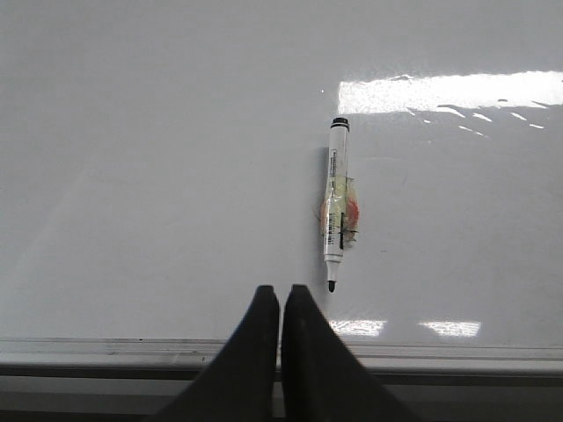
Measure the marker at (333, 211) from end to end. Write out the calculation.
True span ≈ 13.8 cm
Endpoints: (331, 291), (337, 118)
Span in the image = sqrt((337 - 331)^2 + (291 - 118)^2) = 173 px
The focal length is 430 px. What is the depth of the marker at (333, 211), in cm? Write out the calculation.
Depth = focal length * true span / span in the image = 430 * 13.8 / 173 = 34.3 cm
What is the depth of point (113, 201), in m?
0.357
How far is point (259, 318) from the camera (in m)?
0.093
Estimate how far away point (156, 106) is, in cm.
39.2
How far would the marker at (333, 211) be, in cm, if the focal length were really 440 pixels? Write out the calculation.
Depth = focal length * true span / span in the image = 440 * 13.8 / 173 = 35.1 cm
